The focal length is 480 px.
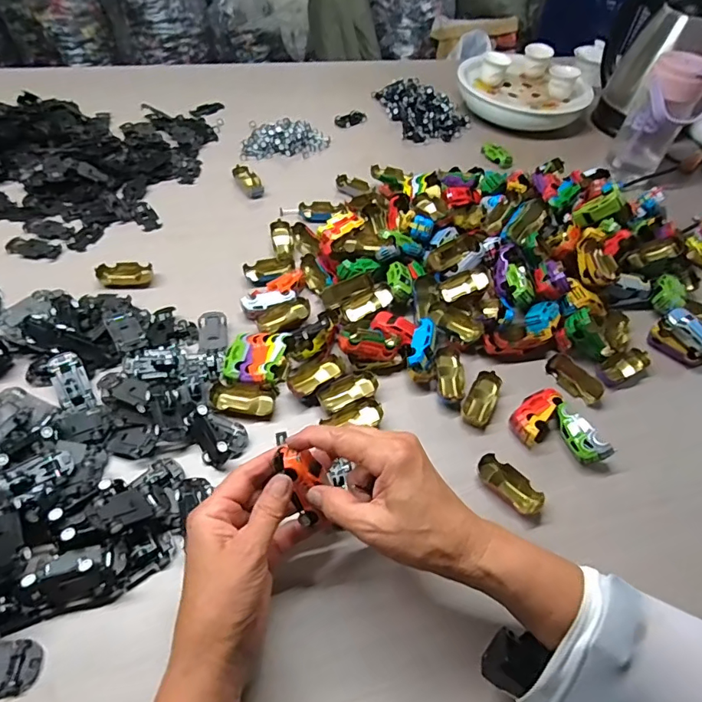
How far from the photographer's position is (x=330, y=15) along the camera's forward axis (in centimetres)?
181.3

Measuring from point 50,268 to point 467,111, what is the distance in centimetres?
77.0

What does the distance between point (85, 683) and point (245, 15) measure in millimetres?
2342

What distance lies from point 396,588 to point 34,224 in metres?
0.633

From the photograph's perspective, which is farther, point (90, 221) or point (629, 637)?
point (90, 221)

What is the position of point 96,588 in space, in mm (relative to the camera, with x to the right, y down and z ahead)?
(-194, 181, 366)

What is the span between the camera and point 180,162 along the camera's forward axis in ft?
2.471

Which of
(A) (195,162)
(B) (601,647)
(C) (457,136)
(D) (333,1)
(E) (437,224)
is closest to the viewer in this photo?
(B) (601,647)

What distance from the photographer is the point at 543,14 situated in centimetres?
225.3

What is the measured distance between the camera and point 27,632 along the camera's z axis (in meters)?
0.354

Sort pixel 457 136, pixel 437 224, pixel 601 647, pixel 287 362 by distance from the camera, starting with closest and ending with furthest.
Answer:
pixel 601 647, pixel 287 362, pixel 437 224, pixel 457 136

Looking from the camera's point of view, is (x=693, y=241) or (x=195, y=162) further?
(x=195, y=162)

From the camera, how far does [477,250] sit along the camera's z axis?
0.614 meters

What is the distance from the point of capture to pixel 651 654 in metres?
0.294

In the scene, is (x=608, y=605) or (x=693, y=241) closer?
(x=608, y=605)

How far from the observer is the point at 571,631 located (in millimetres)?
300

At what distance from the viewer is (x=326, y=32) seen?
186.5cm

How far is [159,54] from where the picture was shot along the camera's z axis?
6.363 ft

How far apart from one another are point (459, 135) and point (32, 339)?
74.4 centimetres

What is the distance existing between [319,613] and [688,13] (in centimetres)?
102.4

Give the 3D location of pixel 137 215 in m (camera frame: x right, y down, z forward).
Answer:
(-0.297, -0.188, 0.666)

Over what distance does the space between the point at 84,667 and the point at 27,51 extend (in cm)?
236.5

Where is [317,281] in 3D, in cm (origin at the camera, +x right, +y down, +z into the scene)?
(-4.3, -8.9, 61.4)
